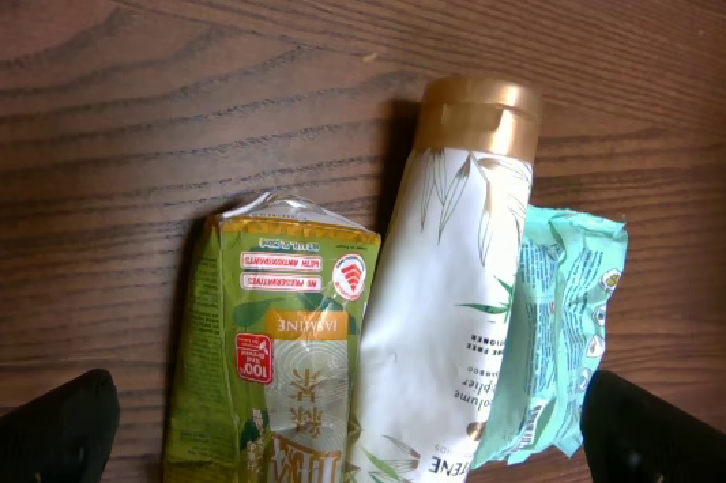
- How should the jaws travel relative to themselves to get to the green packet at x=283, y=265 (centimetres)? Round it. Digits only. Count right and down and forward as positive.
= (-2, -1, 4)
